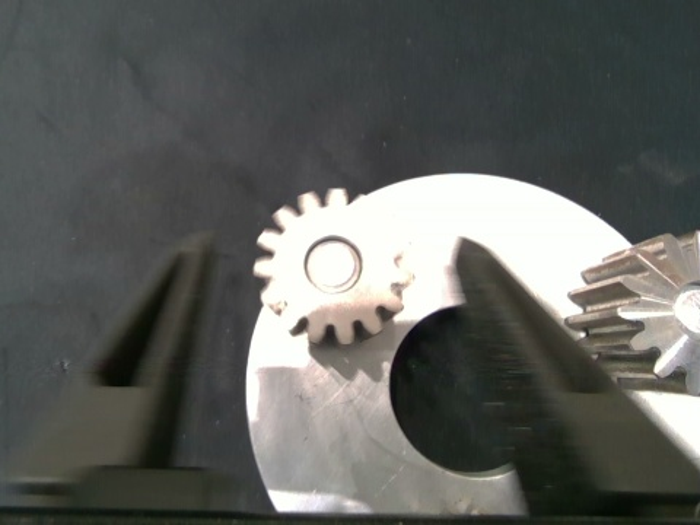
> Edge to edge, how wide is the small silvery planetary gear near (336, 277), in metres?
approximately 0.033 m
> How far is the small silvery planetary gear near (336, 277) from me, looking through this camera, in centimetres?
approximately 11.5 cm
